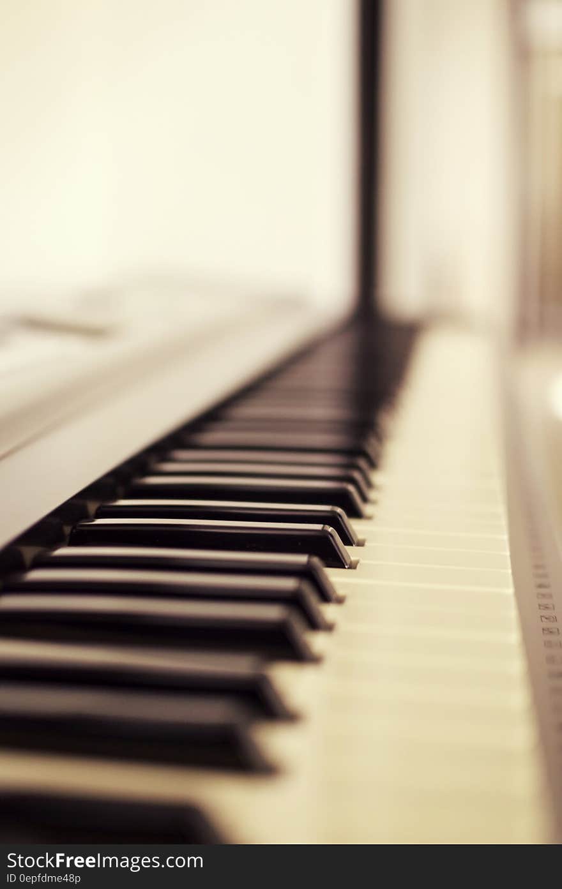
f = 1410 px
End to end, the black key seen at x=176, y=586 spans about 3.5 inches.
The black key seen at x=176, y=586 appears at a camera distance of 16.2 inches.
